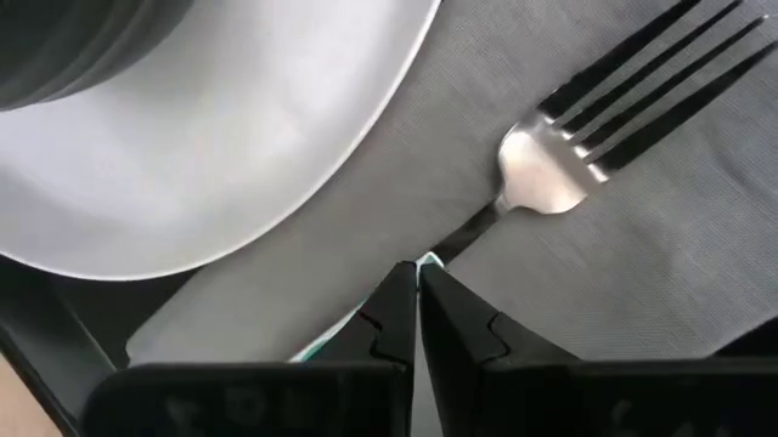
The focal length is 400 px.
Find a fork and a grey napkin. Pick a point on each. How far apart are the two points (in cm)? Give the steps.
Fork: at (557, 165), depth ≈ 10.9 cm
Grey napkin: at (636, 277), depth ≈ 11.2 cm
Offset in the image plane ≈ 3.9 cm
Depth offset = 11.2 - 10.9 = 0.3 cm
Distance = sqrt(offset in the image plane^2 + depth offset^2) = sqrt(3.9^2 + 0.3^2) = 3.9 cm
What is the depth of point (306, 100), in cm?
12.6
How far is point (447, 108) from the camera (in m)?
0.117
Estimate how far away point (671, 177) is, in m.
0.105
